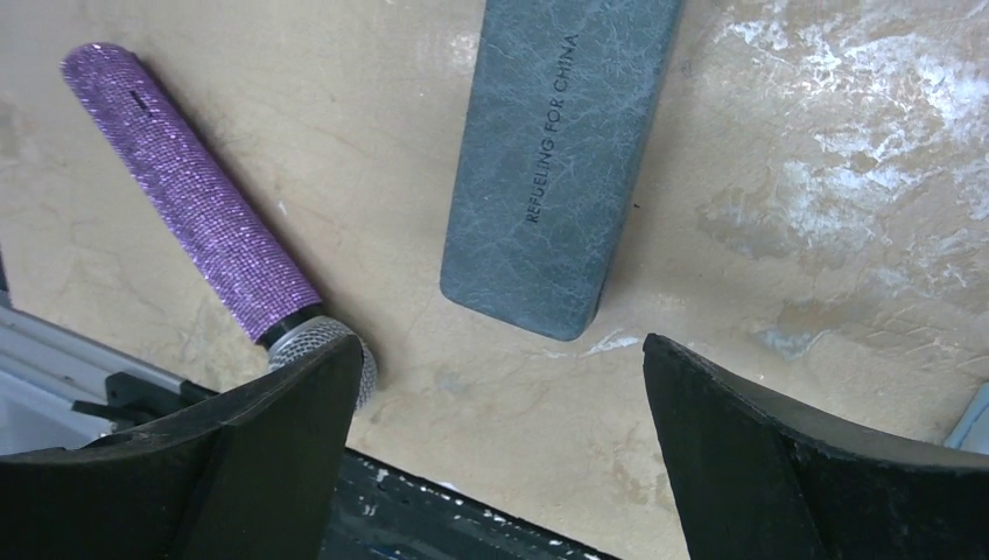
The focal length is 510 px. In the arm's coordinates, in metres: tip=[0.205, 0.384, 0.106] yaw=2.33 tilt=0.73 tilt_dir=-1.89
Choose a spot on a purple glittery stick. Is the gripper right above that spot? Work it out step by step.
Purple glittery stick: pixel (259, 282)
Where the gripper would land: (558, 327)
Offset right in the picture ≈ -0.155 m
Offset up in the picture ≈ 0.008 m
Picture right, in the arm's axes = (cos(yaw), sin(yaw)) = (cos(2.33), sin(2.33)) = (-0.688, 0.725)
Picture up, in the arm's axes = (-sin(yaw), cos(yaw)) = (-0.725, -0.688)
Move = offset right × picture right + offset up × picture up = -0.155 × (-0.688, 0.725) + 0.008 × (-0.725, -0.688) = (0.101, -0.118) m
New position = tip + move = (0.205, 0.384) + (0.101, -0.118) = (0.306, 0.266) m
Length of the move = √(0.101² + (-0.118)²) = 0.155 m
Lined up (within 0.02 m)? 0.155 ≥ 0.02, so no
